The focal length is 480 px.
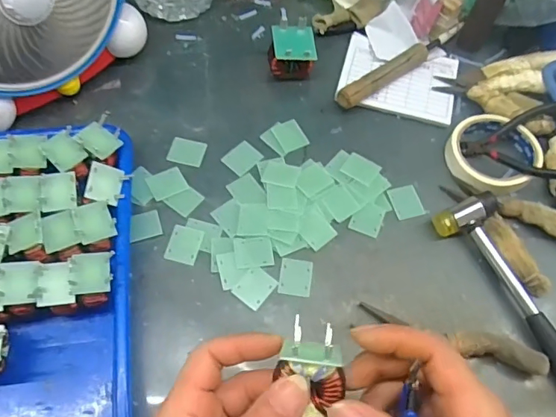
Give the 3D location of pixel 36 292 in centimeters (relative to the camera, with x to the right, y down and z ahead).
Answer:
(-19.5, 6.8, 38.7)

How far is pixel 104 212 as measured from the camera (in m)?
0.424

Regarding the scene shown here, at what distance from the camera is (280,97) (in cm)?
55.2

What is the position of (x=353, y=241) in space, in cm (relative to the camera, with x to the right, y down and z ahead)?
(7.4, 3.2, 46.6)

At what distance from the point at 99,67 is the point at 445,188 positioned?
398 mm

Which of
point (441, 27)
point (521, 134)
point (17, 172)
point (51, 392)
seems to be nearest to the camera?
point (51, 392)

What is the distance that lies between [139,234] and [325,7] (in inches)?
15.33

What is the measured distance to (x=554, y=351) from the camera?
412 millimetres

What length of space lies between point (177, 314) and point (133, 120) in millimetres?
224

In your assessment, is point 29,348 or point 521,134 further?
point 521,134

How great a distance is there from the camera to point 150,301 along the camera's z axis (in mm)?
432

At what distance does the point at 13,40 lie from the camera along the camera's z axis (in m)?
0.446

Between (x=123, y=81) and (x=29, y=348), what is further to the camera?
(x=123, y=81)

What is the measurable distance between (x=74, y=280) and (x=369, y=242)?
0.268 metres

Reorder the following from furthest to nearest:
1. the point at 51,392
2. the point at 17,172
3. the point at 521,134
1. the point at 521,134
2. the point at 17,172
3. the point at 51,392

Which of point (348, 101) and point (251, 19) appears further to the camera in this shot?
point (251, 19)

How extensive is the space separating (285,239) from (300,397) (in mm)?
209

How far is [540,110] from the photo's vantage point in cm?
51.3

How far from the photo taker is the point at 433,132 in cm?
53.3

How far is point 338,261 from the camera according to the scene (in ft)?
1.498

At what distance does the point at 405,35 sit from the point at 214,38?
0.228m

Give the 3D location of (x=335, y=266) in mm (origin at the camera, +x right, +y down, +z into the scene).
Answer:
(55, 56, 454)

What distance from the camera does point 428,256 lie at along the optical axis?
1.532ft
